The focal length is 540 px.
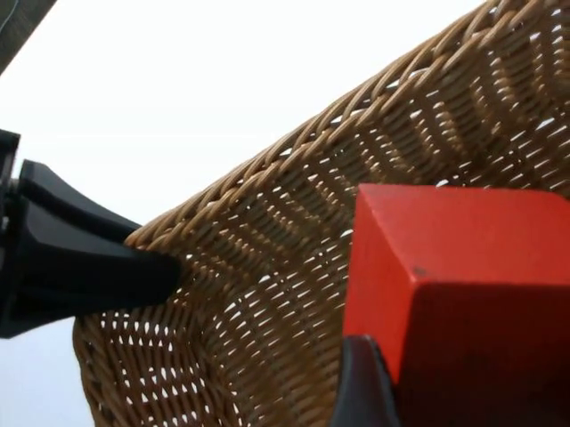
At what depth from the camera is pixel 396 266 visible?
0.103 metres

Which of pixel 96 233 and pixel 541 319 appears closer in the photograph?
pixel 541 319

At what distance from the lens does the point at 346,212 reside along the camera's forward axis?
25.6cm

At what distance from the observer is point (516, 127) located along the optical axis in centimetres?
24.4

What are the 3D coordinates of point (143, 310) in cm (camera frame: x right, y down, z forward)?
(-6.8, 4.0, 26.6)

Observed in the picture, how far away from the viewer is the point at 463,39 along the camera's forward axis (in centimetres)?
21.3

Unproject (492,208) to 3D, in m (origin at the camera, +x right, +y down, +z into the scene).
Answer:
(0.049, -0.005, 0.128)

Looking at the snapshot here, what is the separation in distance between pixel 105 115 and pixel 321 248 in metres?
0.350

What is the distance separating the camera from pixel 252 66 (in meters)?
0.466

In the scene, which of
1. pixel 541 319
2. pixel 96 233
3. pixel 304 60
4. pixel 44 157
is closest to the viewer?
pixel 541 319

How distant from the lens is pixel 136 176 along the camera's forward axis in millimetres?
492

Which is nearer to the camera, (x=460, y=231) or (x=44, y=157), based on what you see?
(x=460, y=231)

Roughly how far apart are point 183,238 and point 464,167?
13.3 cm

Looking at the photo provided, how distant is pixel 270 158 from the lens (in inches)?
9.24

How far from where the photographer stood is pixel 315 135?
232 millimetres

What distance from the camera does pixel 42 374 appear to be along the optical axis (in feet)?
1.534

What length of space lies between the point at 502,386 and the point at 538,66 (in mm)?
167

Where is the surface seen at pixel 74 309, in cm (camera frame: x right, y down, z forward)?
(-8.3, 3.2, 21.6)

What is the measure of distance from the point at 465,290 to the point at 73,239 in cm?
16.2

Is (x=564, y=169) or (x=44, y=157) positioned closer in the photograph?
(x=564, y=169)

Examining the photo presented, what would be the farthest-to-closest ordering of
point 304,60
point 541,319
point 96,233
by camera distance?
point 304,60 → point 96,233 → point 541,319

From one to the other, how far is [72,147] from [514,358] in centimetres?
52.2

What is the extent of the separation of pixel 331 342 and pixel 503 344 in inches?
7.24
